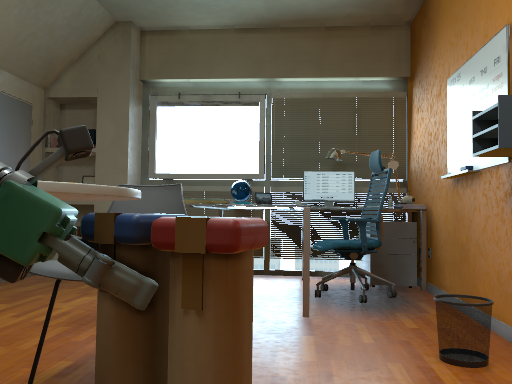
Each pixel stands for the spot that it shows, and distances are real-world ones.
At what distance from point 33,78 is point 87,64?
0.573m

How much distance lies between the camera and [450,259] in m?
3.727

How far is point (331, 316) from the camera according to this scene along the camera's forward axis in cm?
322.4

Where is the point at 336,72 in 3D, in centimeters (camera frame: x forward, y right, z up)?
(524.3, 87.4, 129.7)

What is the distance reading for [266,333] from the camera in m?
2.739

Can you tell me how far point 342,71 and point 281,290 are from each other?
2481mm

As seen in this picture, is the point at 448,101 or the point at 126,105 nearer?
the point at 448,101

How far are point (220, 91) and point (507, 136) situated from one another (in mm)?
3702

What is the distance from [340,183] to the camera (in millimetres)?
4929

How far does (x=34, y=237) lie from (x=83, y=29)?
5097mm

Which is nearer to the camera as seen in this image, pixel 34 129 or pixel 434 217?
pixel 434 217

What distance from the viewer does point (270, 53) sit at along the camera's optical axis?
5320 mm

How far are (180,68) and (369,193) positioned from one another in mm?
2577

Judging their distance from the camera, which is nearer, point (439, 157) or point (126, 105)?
point (439, 157)

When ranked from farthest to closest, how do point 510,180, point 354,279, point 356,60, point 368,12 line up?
point 356,60
point 368,12
point 354,279
point 510,180

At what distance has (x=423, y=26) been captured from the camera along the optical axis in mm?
4633

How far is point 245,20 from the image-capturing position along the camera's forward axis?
514.5cm

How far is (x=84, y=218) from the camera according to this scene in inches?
16.05

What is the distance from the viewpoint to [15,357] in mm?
2225

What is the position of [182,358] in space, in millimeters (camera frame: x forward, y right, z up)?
(342, -52, -118)

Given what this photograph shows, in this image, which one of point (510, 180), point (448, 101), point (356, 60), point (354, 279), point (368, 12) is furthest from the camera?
point (356, 60)

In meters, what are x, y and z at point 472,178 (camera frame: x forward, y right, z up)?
(3.265, 1.464, 0.091)

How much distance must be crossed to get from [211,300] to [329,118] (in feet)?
16.846
